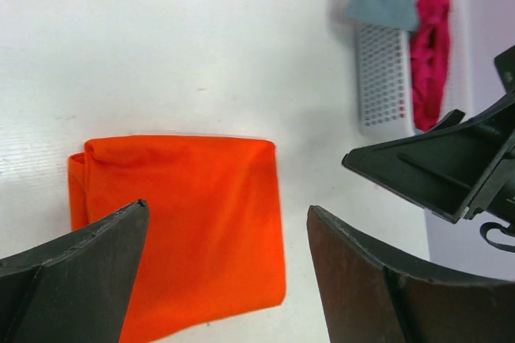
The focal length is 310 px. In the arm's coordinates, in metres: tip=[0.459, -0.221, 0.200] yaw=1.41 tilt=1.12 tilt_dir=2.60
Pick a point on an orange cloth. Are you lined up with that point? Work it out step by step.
Orange cloth: at (203, 179)
Spot straight below the gripper: (116, 207)
Error right in the image ≈ 0.091 m
Error up in the image ≈ 0.033 m
Image right, in the arm's axes = (cos(yaw), sin(yaw)) = (cos(1.41), sin(1.41)) = (0.160, 0.987)
Image up, in the arm's axes = (-sin(yaw), cos(yaw)) = (-0.987, 0.160)
Move = error right * image right + error up * image up = 0.091 * (0.160, 0.987) + 0.033 * (-0.987, 0.160) = (-0.018, 0.095) m
Target = tip + move = (0.459, -0.221) + (-0.018, 0.095) = (0.441, -0.126) m
Distance to move = sqrt((-0.018)^2 + 0.095^2) = 0.097 m
Lined up (within 0.02 m)? 0.097 >= 0.02, so no
